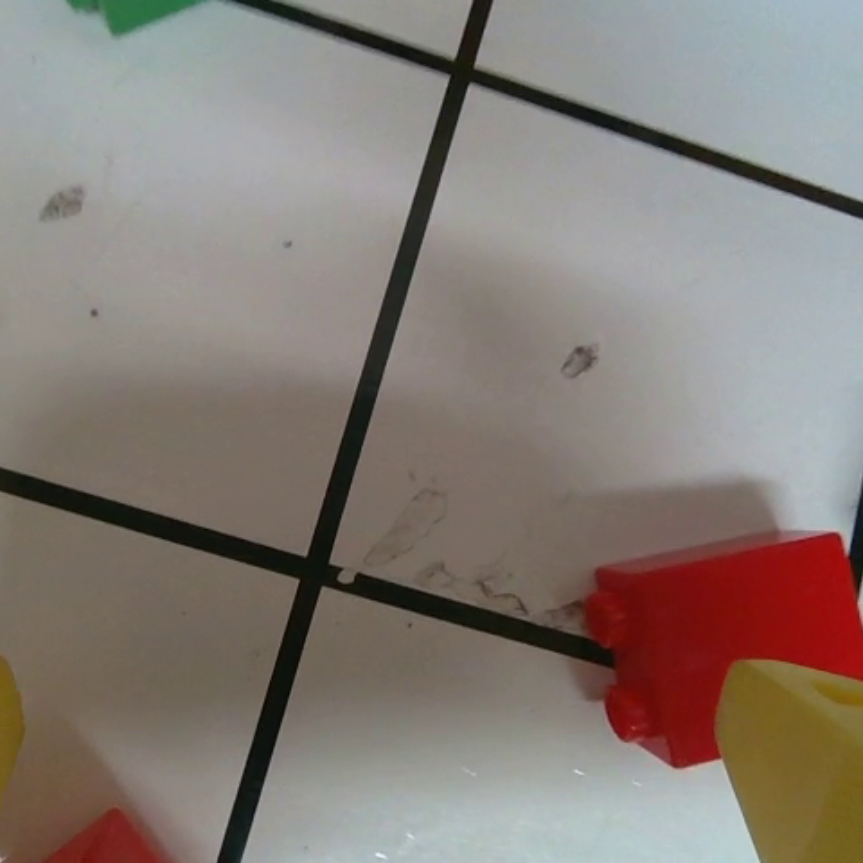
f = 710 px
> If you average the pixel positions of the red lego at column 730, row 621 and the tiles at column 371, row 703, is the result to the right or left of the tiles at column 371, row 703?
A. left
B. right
B
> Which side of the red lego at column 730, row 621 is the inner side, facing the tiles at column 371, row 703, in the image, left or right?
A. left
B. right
A
